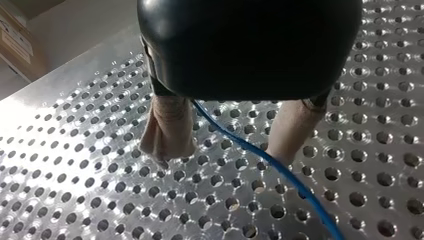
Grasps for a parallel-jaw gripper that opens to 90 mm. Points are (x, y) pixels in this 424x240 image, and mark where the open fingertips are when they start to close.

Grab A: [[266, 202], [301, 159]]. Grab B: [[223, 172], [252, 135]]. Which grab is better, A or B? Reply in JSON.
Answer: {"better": "A", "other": "slips"}

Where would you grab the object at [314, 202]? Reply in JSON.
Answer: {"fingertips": [[268, 201], [298, 159]]}

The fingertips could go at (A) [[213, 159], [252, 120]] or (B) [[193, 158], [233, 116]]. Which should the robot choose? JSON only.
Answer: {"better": "A", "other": "slips"}

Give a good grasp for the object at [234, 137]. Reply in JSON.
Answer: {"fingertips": [[223, 150], [245, 130]]}

